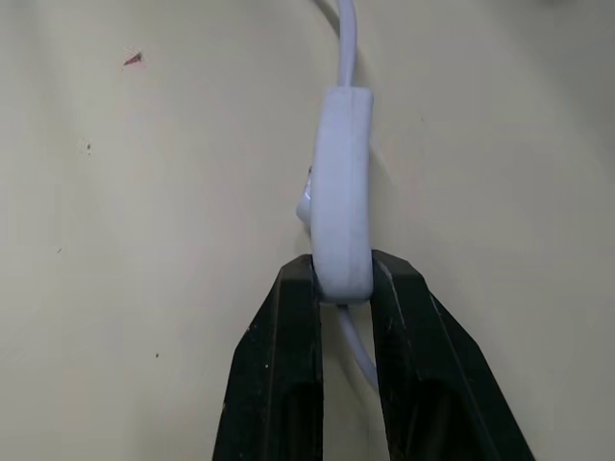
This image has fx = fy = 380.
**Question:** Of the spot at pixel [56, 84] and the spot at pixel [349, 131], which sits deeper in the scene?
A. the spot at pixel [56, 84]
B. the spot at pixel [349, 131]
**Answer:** A

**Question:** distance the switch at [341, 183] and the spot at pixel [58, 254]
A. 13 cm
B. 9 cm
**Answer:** B

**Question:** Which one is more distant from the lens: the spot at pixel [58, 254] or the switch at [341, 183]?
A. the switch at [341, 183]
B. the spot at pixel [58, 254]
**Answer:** B

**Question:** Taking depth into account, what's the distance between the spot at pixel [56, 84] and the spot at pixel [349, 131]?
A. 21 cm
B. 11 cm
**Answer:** B

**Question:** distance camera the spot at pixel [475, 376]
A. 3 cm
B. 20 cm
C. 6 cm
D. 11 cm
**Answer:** C

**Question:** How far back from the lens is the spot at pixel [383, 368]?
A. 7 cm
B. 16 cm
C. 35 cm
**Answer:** A

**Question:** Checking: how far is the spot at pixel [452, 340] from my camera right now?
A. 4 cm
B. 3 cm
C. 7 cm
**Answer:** C

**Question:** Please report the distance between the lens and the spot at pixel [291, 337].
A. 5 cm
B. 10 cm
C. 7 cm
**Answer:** C

